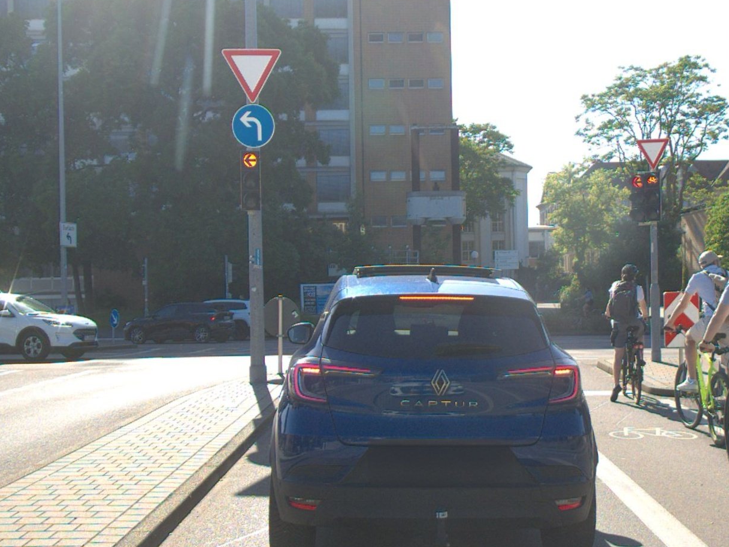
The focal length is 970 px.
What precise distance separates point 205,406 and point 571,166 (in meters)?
63.3

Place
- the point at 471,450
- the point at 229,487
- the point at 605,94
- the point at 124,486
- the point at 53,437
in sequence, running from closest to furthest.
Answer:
the point at 471,450
the point at 124,486
the point at 229,487
the point at 53,437
the point at 605,94

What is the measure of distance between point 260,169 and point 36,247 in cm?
1294

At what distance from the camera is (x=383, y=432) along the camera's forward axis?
485 cm

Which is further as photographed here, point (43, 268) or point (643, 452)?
point (43, 268)

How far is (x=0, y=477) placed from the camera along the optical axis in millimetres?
7953

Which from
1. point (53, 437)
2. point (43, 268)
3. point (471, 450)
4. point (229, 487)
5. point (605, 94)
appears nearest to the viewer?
point (471, 450)

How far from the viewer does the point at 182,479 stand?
7076 millimetres

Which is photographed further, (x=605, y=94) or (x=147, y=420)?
(x=605, y=94)

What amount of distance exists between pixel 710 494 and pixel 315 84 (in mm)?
50377

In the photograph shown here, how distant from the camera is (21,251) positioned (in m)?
54.0

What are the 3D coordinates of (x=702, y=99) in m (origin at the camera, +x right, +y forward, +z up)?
(24.28, 68.04, 11.91)

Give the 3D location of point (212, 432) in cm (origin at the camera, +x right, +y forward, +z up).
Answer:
(-143, 929, -144)

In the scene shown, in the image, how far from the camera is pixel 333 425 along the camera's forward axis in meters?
4.83

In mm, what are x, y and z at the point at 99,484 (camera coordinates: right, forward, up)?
(-1876, 6989, -1424)

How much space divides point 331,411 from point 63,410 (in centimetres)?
852

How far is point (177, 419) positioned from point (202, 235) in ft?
137

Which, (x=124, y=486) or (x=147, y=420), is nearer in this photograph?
(x=124, y=486)

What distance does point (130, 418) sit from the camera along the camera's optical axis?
36.3ft

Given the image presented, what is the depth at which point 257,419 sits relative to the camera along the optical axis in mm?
10225

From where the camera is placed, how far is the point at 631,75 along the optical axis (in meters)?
66.0

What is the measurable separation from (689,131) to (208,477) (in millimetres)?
62800

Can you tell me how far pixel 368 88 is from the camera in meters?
79.8
